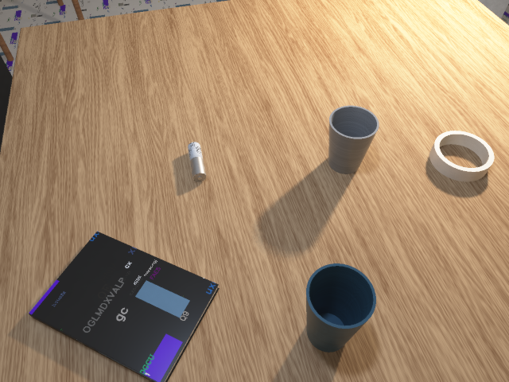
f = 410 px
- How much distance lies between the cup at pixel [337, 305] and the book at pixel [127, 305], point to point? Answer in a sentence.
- A straight line from the cup at pixel [337, 305] to the book at pixel [127, 305] would be 25.8 cm long.
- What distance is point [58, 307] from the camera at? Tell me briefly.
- The range from the camera to point [58, 307] is 51.2 cm.
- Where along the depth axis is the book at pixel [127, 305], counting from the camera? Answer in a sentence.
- The distance between the lens and the book at pixel [127, 305] is 51.3 cm.
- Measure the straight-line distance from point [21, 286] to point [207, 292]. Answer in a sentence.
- Measured point to point, point [21, 286] and point [207, 292] are 24.9 cm apart.
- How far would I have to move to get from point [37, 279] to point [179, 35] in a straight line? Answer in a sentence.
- The segment joining point [37, 279] and point [179, 35] has a length of 60.7 cm.
